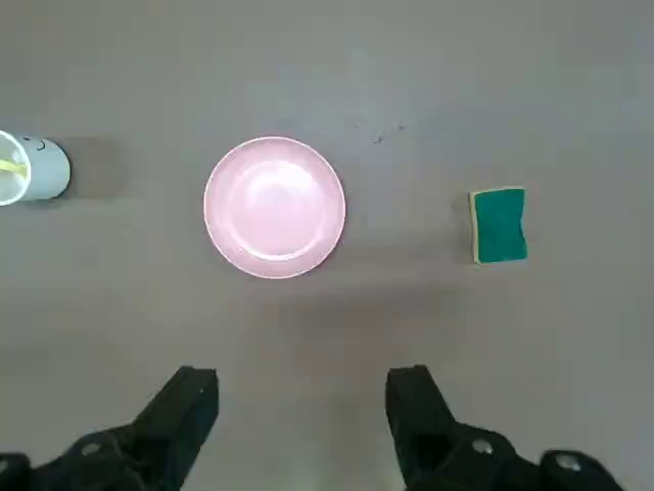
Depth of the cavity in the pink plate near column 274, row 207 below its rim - 18mm
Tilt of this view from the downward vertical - 9°
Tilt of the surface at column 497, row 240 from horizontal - 3°
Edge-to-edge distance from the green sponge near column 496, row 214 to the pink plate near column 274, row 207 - 175mm
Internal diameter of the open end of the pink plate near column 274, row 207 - 185mm
